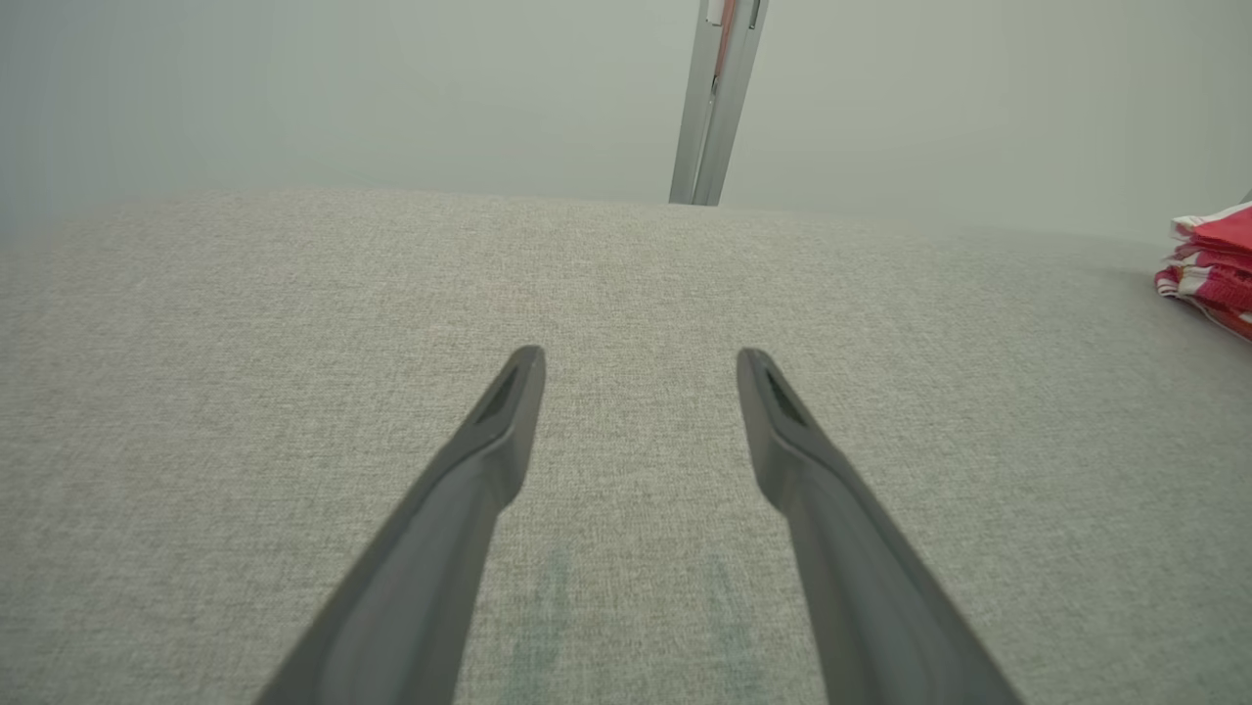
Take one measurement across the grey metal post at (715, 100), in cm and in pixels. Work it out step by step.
Actual size: about 7.6 cm
Opposite edges: (686, 96), (743, 105)
Size in pixels = sqrt((743 - 686)^2 + (105 - 96)^2) = 58 px
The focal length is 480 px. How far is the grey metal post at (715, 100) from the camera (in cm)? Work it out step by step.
Distance = focal length * actual size / size in pixels = 480 * 7.6 / 58 = 62.9 cm
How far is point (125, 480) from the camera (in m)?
0.15
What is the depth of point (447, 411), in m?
0.18
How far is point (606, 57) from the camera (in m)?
0.56
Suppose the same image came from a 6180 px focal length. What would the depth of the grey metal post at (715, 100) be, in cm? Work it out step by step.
Distance = focal length * actual size / size in pixels = 6180 * 7.6 / 58 = 809.8 cm
